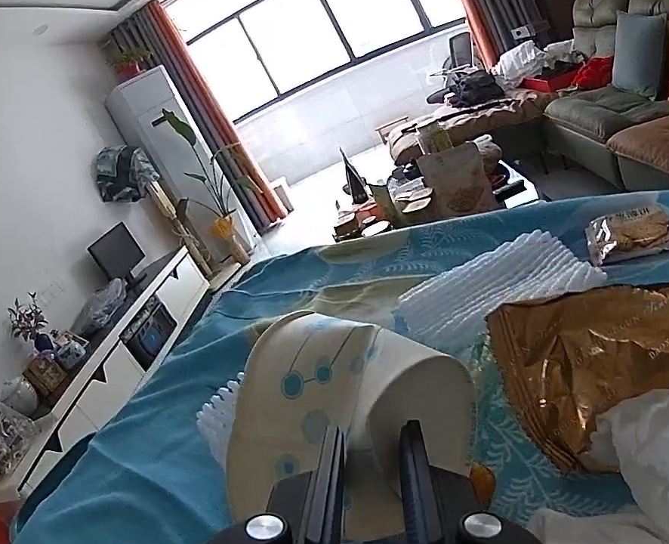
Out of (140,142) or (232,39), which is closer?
(140,142)

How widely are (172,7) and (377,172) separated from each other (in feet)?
7.894

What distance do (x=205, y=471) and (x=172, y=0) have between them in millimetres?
4118

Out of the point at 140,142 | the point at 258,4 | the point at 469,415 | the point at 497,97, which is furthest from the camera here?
the point at 258,4

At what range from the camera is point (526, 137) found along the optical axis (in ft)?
6.932

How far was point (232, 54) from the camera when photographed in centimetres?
432.5

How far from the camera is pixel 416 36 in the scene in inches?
166.03

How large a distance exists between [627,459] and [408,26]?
4846 mm

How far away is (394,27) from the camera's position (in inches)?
165.78

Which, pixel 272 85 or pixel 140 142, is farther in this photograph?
pixel 272 85

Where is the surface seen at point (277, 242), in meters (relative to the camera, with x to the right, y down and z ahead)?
(-0.421, -0.217, 3.420)

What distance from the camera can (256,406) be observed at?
141 mm

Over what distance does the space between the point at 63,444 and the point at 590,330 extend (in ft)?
6.291

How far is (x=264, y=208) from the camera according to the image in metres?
3.768

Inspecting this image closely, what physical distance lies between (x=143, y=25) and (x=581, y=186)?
3434mm

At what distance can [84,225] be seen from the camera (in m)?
2.601

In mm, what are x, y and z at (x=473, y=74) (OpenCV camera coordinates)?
(905, -1354, 2834)

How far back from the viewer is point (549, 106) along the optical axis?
1.902 metres

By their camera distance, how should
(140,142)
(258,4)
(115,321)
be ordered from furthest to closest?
(258,4)
(140,142)
(115,321)

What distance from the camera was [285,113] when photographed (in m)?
4.602

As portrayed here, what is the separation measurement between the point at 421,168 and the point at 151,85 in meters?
2.844

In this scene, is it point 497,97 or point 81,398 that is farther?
point 497,97

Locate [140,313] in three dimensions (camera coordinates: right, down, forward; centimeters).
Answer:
(-102.1, 19.5, 228.7)
